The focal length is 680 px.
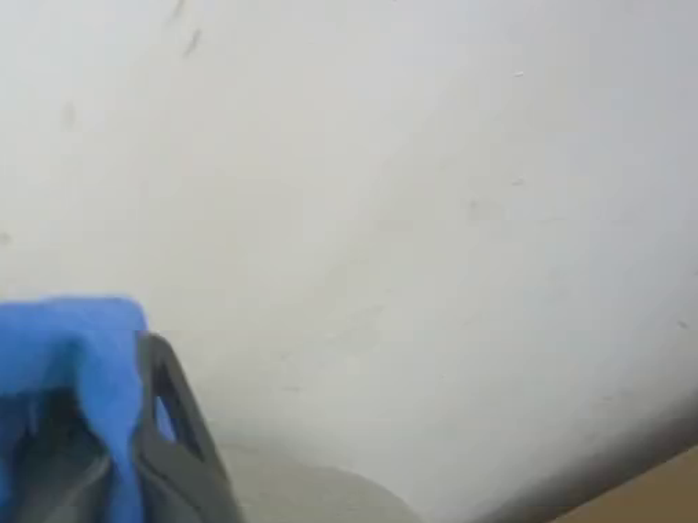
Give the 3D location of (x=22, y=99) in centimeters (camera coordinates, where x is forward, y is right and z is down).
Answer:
(30.9, -15.7, -8.1)

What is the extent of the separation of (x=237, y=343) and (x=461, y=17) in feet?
0.912

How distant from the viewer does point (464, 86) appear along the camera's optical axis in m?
0.442

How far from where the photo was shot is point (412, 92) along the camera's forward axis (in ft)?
1.402

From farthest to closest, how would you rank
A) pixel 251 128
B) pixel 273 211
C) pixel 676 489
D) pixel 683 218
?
pixel 676 489, pixel 683 218, pixel 273 211, pixel 251 128

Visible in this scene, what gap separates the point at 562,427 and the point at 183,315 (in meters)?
0.558

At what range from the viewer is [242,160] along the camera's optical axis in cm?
40.4

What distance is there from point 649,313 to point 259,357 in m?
0.406

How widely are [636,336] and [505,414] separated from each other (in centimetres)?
15.2

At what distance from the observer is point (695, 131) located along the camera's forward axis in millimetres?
573

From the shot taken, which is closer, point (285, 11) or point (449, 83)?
point (285, 11)

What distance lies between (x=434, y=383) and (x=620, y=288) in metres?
0.183

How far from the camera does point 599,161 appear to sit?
553 millimetres

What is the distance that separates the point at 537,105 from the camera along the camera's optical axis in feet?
1.580

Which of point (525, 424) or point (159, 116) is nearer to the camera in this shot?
point (159, 116)

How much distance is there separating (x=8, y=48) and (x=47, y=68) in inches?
0.83

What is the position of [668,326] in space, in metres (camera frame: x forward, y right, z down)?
(0.788, 0.307, 0.065)

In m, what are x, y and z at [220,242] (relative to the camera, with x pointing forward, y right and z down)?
(0.446, -0.082, -0.012)

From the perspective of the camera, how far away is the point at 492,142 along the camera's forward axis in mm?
490

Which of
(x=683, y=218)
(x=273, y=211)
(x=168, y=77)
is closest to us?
(x=168, y=77)

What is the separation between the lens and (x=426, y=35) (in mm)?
400

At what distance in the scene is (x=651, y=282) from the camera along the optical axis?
0.715m
